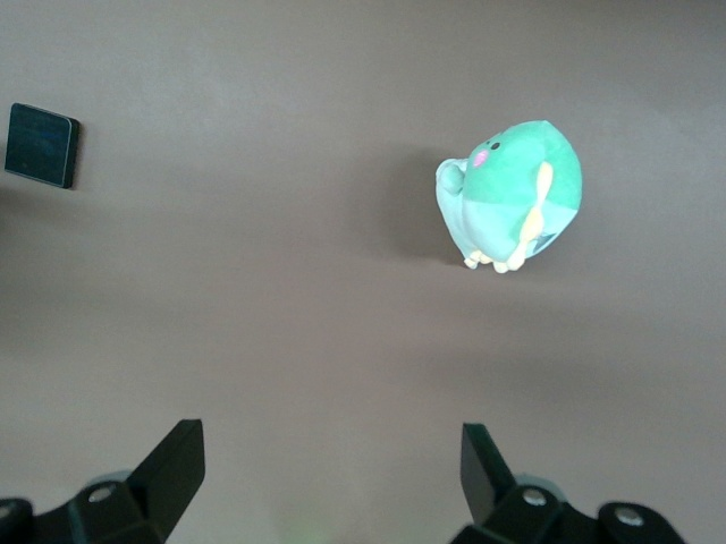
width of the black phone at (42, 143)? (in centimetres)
about 8.1 centimetres
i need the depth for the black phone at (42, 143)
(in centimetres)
about 52.8 centimetres
